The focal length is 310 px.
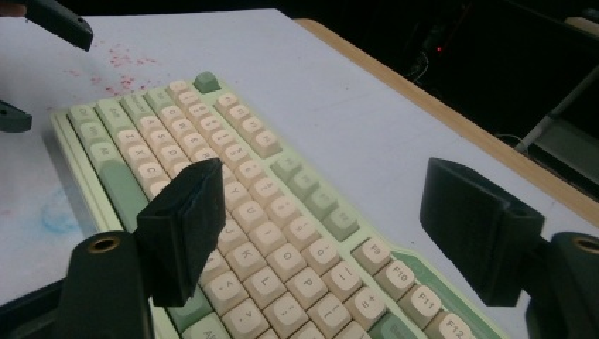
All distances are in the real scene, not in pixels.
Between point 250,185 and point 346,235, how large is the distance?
2.84 inches

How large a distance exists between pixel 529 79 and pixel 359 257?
5.291 feet

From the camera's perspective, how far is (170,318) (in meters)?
0.151

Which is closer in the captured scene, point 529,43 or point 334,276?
point 334,276

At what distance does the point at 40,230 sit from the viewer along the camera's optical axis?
18.7cm

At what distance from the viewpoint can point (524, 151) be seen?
139.7cm

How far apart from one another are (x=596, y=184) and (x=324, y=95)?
150.4 centimetres

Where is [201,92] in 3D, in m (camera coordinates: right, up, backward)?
(-0.088, 0.070, -0.278)

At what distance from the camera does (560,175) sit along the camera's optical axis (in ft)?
4.433

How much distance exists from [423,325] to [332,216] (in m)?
0.078

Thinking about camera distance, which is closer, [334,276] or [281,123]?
[334,276]

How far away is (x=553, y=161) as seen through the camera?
1.359 meters

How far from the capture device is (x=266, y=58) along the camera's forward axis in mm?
417

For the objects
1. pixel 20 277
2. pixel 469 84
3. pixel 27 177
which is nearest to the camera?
pixel 20 277

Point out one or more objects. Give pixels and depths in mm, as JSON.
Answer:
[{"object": "keyboard", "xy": [260, 212], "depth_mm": 194}]

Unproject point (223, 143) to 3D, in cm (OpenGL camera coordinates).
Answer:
(-5.6, 1.9, -22.9)

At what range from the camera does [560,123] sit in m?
1.301

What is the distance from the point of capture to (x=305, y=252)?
0.598 ft
